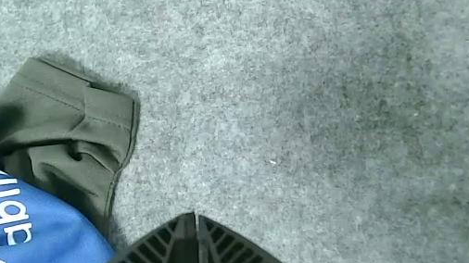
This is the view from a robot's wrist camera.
[request] Where, right or left, would the crumpled olive shirt at (69, 136) be in a left-right mirrored copy of the picture?
[reply] right
[request] If the crumpled olive shirt at (69, 136) were dragged vertically to the bottom of the photo, would the bottom-left quarter contain it?
[reply] yes
